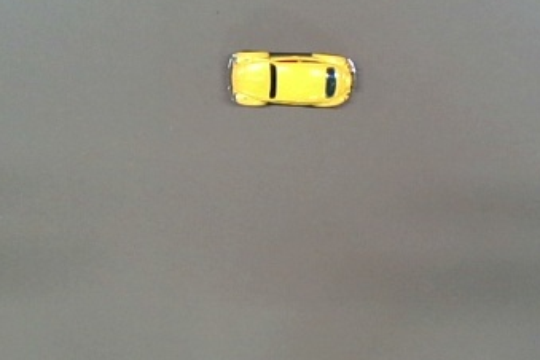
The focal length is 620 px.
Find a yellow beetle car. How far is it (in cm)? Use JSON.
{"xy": [317, 80], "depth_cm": 53.7}
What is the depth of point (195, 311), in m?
0.610
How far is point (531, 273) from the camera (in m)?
0.613
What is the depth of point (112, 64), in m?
0.553
